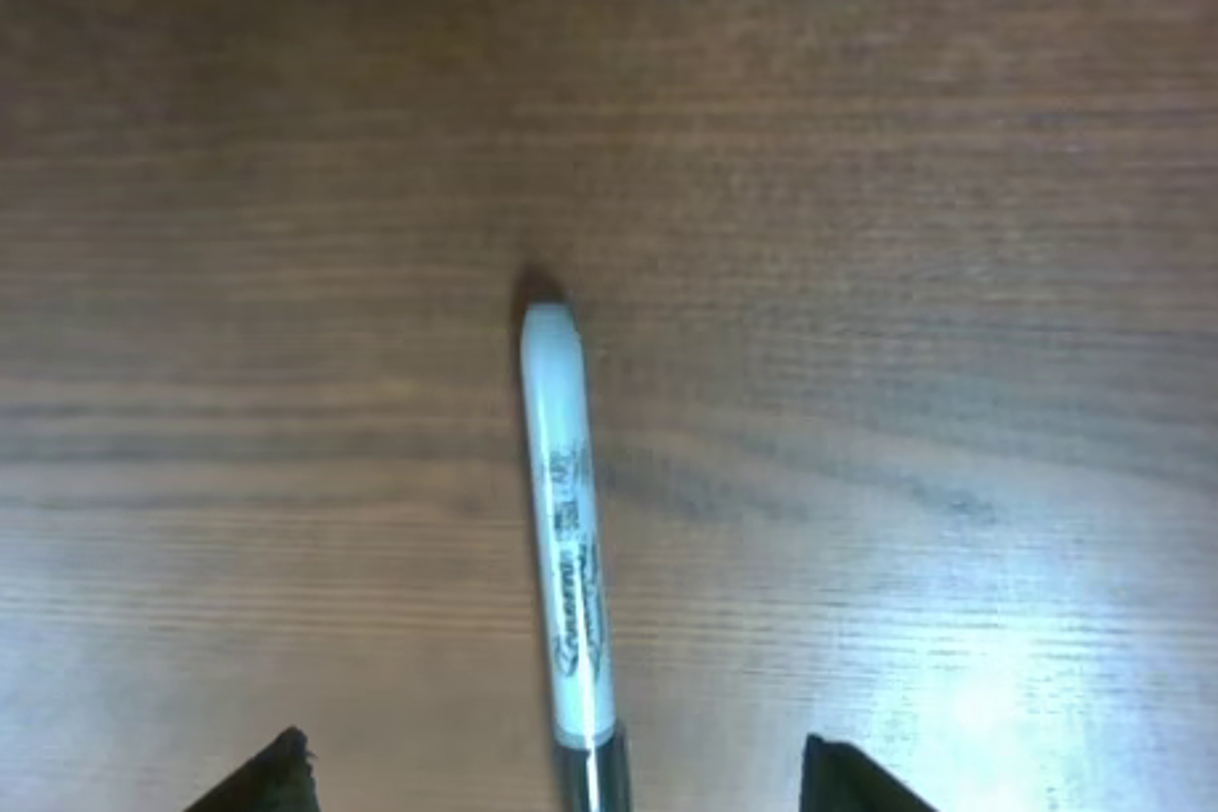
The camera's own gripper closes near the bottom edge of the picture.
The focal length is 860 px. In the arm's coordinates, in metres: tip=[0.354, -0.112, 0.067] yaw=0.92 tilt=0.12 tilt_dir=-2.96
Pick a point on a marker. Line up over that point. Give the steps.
Marker: at (593, 776)
Where the gripper would land: (601, 528)
Error right in the picture: about -0.001 m
Error up in the picture: about -0.056 m
Picture right, in the arm's axes = (cos(yaw), sin(yaw)) = (cos(0.92), sin(0.92)) = (0.606, 0.796)
Picture up, in the arm's axes = (-sin(yaw), cos(yaw)) = (-0.796, 0.606)
Move = error right * picture right + error up * picture up = -0.001 * (0.606, 0.796) + (-0.056) * (-0.796, 0.606) = (0.044, -0.035) m
Target = tip + move = (0.354, -0.112) + (0.044, -0.035) = (0.398, -0.147) m
Length of the move = sqrt(0.044^2 + (-0.035)^2) = 0.056 m
Lined up already (within 0.02 m)? 0.056 >= 0.02, so no
